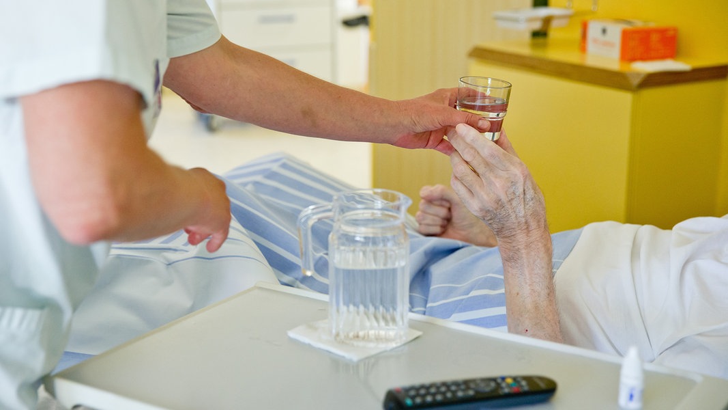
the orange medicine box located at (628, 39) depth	10.2 feet.
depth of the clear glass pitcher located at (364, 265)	5.1 feet.
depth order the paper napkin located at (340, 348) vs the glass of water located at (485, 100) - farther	The glass of water.
